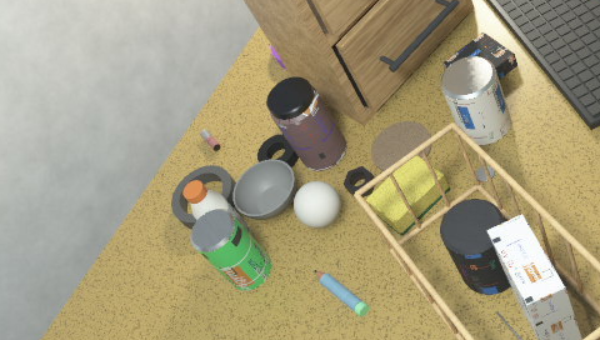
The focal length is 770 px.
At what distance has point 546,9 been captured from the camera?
113.8 cm

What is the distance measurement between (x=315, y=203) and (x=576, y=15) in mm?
474

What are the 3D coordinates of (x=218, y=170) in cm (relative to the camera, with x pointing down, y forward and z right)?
(0.1, 121.2, -12.9)

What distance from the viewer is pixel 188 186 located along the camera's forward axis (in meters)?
1.05

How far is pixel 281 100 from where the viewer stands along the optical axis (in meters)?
1.07

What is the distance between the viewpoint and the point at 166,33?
1511 millimetres

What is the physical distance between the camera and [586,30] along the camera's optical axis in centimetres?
108.4

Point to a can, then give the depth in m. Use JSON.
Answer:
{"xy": [475, 245], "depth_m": 0.856}

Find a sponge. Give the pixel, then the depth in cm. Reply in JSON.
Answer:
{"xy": [415, 191], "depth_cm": 101.9}

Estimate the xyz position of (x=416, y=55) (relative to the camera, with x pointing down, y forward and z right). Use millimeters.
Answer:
(-174, 1164, 178)

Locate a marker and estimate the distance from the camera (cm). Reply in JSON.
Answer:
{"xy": [343, 293], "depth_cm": 100.0}

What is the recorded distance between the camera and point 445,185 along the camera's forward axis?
40.66 inches

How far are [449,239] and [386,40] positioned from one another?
35.6 centimetres

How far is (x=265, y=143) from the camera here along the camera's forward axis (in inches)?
47.71

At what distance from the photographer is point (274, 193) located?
1.17 meters
